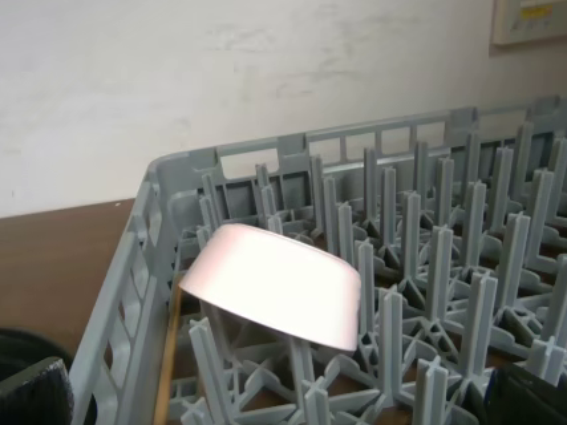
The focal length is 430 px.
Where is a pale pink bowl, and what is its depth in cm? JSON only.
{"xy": [283, 284], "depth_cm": 23.4}
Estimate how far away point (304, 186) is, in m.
0.494
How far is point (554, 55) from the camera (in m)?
0.582
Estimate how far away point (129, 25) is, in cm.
53.1
